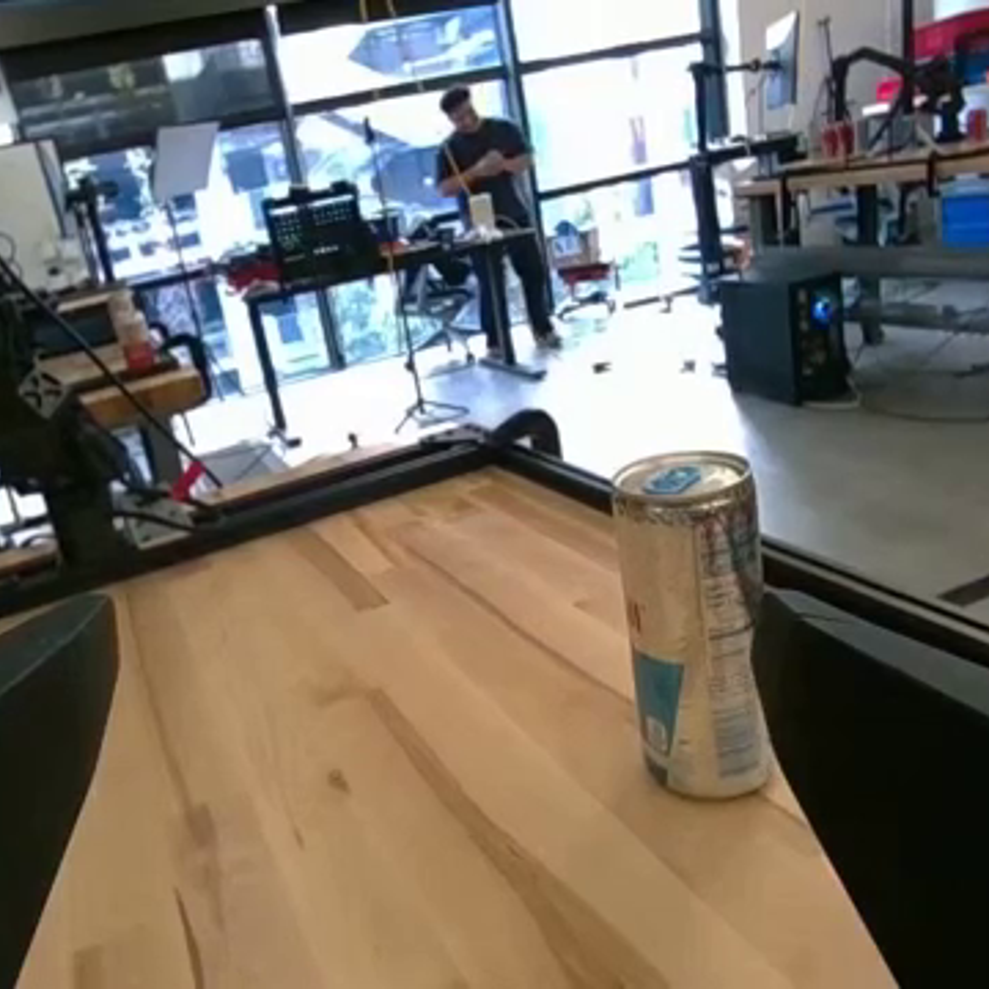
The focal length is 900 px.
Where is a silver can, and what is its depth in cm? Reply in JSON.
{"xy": [685, 493], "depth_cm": 32.5}
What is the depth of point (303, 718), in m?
0.488
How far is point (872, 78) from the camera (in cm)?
328.8
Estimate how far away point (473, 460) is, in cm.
83.8
